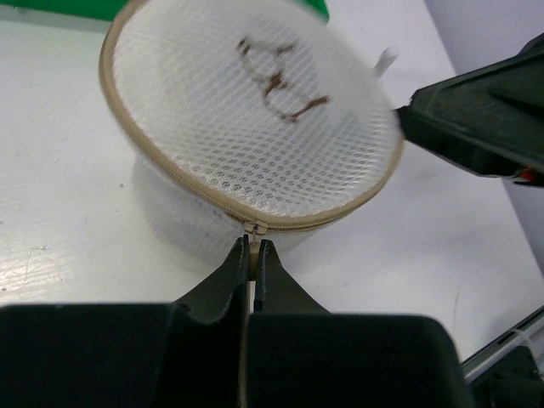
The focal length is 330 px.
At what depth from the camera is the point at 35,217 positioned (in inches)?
9.97

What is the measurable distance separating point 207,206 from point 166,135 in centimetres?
3.3

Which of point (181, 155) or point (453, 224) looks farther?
point (453, 224)

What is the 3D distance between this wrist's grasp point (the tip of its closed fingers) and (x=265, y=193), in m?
0.02

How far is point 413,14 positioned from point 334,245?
0.50 m

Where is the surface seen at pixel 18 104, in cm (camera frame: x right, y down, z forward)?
(-20.7, -8.3, 27.0)

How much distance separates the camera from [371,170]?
168mm

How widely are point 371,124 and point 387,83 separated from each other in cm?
37.3

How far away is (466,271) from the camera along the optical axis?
464 mm

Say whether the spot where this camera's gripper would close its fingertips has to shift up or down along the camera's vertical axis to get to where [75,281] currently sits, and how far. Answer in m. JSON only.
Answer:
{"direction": "down", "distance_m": 0.040}

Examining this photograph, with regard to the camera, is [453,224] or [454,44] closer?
[453,224]

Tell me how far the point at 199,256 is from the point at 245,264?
20.1 cm

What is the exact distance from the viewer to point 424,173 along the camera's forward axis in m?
0.48

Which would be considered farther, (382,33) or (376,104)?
(382,33)

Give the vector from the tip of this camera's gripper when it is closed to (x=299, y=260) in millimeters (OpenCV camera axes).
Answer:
(36, 39, 198)

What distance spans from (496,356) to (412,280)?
0.15 m

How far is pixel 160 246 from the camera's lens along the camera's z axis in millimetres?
288

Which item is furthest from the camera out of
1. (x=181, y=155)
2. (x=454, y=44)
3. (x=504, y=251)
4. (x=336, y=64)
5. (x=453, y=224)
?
(x=454, y=44)

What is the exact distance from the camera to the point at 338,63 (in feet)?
0.63

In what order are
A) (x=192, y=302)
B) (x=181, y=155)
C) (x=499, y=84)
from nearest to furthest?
(x=192, y=302) < (x=181, y=155) < (x=499, y=84)

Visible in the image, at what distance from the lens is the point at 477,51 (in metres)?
0.62

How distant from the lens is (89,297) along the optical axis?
254 mm

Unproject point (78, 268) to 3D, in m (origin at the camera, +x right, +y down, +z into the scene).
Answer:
(-0.149, 0.048, 0.257)

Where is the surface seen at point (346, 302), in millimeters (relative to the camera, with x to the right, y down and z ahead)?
(82, 104, 359)

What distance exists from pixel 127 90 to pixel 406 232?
1.272ft

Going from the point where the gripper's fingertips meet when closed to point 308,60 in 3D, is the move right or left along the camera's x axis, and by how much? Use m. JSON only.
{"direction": "right", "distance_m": 0.027}

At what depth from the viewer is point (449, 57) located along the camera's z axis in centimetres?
65.6
